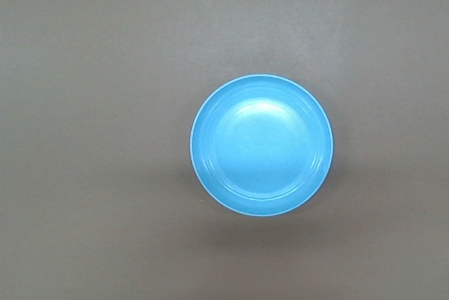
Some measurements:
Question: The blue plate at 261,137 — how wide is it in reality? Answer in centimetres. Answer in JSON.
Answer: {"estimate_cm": 19.7}

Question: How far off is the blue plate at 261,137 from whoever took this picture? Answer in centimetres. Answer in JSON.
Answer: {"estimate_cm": 52.6}

